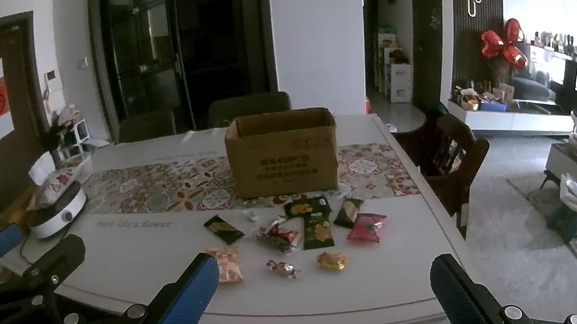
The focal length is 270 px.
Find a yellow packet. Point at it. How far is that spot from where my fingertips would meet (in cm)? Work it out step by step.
Where the fingertips would meet: pixel (327, 250), depth ≈ 12.9 cm
Yellow packet: pixel (332, 261), depth ≈ 39.5 cm
Ahead = object depth − fingertip depth = 39.5 − 12.9 = 26.6 cm
Right of the fingertips ≈ 1.0 cm
Down from the fingertips ≈ 9.2 cm
Distance = √(ahead² + right² + down²) = √(26.6² + 1.0² + 9.2²) = 28.2 cm
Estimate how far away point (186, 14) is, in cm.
148.2
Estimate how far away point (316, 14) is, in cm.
146.6
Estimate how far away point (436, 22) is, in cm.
257.4
